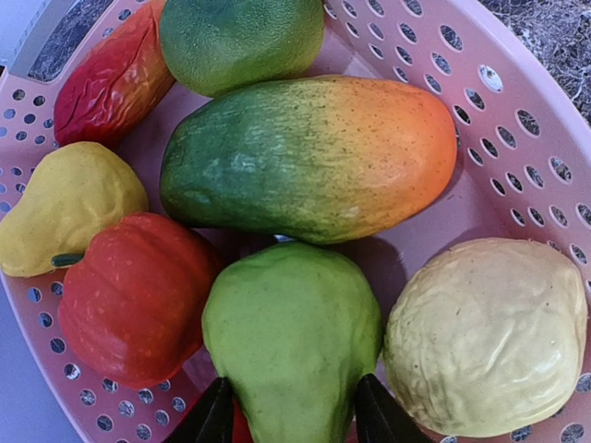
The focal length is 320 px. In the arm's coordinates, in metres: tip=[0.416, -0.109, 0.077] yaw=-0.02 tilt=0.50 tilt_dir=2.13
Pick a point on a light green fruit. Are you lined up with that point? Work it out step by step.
Light green fruit: at (292, 323)
Spot straight below the gripper: (295, 390)
Error right in the image ≈ 0.000 m
Error up in the image ≈ 0.026 m
Image right, in the arm's axes = (cos(yaw), sin(yaw)) = (cos(-0.02), sin(-0.02)) = (1.000, -0.020)
Image up, in the arm's axes = (-sin(yaw), cos(yaw)) = (0.020, 1.000)
Move = error right × image right + error up × image up = 0.000 × (1.000, -0.020) + 0.026 × (0.020, 1.000) = (0.001, 0.026) m
New position = tip + move = (0.416, -0.109) + (0.001, 0.026) = (0.417, -0.083) m
Length of the move = √(0.001² + 0.026²) = 0.026 m
Lined up (within 0.02 m)? 0.026 ≥ 0.02, so no
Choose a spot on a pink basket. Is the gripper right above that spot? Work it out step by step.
Pink basket: at (520, 186)
Spot straight below the gripper: (295, 390)
Error right in the image ≈ 0.076 m
Error up in the image ≈ 0.066 m
Image right, in the arm's axes = (cos(yaw), sin(yaw)) = (cos(-0.02), sin(-0.02)) = (1.000, -0.020)
Image up, in the arm's axes = (-sin(yaw), cos(yaw)) = (0.020, 1.000)
Move = error right × image right + error up × image up = 0.076 × (1.000, -0.020) + 0.066 × (0.020, 1.000) = (0.077, 0.064) m
New position = tip + move = (0.416, -0.109) + (0.077, 0.064) = (0.493, -0.045) m
Length of the move = √(0.077² + 0.064²) = 0.100 m
Lined up (within 0.02 m)? 0.100 ≥ 0.02, so no
